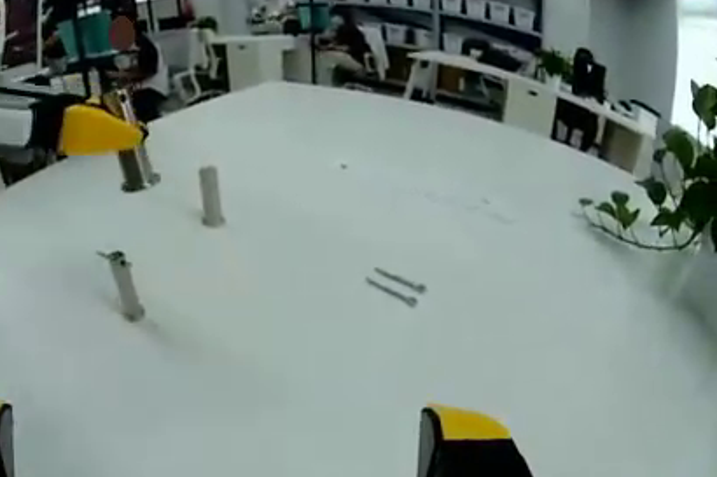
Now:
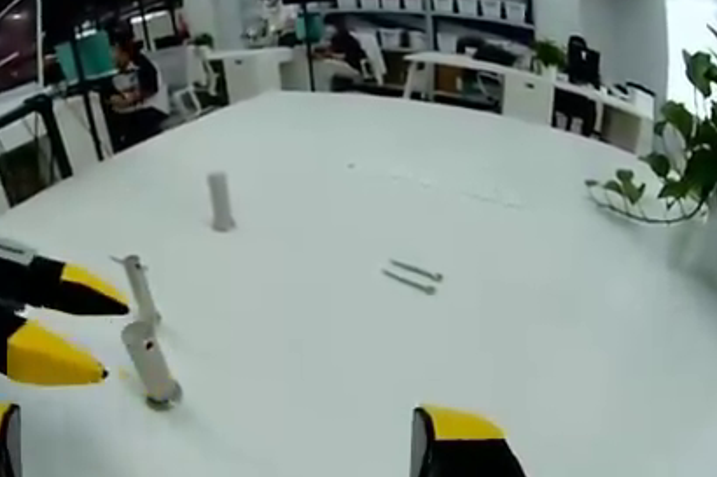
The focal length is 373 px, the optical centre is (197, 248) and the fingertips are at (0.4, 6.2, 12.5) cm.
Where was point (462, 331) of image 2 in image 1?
[442, 344]
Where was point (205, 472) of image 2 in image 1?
[187, 465]
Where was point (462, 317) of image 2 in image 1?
[444, 329]
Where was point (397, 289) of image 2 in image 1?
[381, 298]
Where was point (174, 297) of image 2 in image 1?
[160, 289]
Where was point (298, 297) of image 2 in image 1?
[282, 300]
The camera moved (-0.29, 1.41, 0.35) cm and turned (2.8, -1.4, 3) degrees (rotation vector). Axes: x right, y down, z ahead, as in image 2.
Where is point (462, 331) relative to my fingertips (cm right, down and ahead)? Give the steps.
Same point in image 1: (442, 344)
Lens distortion: large, but it has little effect on this depth
Corrected for the turn = (442, 344) rotated by (-2.8, 1.4, -3) degrees = (464, 352)
Shift in y = 352 − 331 = 21 px
Pixels from centre = 352 − 248 = 104 px
Depth = (focal length × move down − pixels from centre × move ahead) ÷ shift = (373 × 1.41 − 104 × 0.35) ÷ 21 = (525.93 − 36.4) ÷ 21 = 489.53 ÷ 21 = 23.3 cm
Right of the camera ≈ 20.7 cm
Down from the camera ≈ 6.5 cm
From the fingertips = (right, down, depth) − fingertips = (20.7, 6.5, 23.3) − (0.4, 6.2, 12.5) = (20.3, 0.3, 10.8) cm
Between the fingers? no
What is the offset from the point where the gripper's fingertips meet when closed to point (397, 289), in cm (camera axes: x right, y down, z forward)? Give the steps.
Same point in image 1: (381, 298)
Lens distortion: large, but it has little effect on this depth
Corrected for the turn = (381, 298) rotated by (-2.8, 1.4, -3) degrees = (397, 307)
Shift in y = 307 − 289 = 18 px
Pixels from centre = 307 − 248 = 59 px
Depth = (focal length × move down − pixels from centre × move ahead) ÷ shift = (373 × 1.41 − 59 × 0.35) ÷ 18 = (525.93 − 20.65) ÷ 18 = 505.28 ÷ 18 = 28.1 cm
Right of the camera ≈ 16.8 cm
Down from the camera ≈ 3.4 cm
From the fingertips = (right, down, depth) − fingertips = (16.8, 3.4, 28.1) − (0.4, 6.2, 12.5) = (16.4, -2.8, 15.6) cm
Between the fingers? no
